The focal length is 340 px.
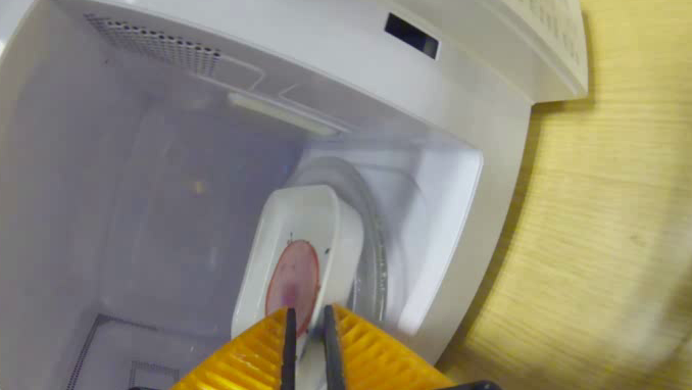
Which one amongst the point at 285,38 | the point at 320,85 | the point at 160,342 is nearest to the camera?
the point at 285,38

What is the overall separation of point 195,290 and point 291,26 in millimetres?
353

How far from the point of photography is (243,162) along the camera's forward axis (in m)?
0.337

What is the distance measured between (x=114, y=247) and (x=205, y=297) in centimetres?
12.7

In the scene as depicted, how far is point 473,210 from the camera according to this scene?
0.139 metres

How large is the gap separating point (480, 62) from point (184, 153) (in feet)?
0.967

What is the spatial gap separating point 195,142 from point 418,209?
0.255 m

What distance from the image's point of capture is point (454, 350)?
0.507 ft

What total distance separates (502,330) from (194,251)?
31.7 centimetres

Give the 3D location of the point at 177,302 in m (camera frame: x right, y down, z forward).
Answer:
(-0.195, 0.150, 0.333)

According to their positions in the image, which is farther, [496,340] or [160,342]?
[160,342]

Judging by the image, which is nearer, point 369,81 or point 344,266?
point 369,81

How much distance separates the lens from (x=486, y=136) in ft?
0.443

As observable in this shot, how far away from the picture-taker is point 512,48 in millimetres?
107

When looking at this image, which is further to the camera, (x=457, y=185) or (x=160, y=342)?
(x=160, y=342)

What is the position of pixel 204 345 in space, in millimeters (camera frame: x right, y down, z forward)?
(-161, 209, 328)

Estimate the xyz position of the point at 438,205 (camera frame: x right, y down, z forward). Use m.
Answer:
(0.044, 0.006, 0.152)

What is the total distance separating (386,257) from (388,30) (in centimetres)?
12.4

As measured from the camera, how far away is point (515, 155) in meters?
0.147

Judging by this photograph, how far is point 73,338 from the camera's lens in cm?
20.1

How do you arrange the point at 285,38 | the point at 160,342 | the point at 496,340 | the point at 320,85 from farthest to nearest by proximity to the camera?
the point at 160,342, the point at 496,340, the point at 320,85, the point at 285,38

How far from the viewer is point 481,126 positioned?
133 mm

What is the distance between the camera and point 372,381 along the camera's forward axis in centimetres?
8.3
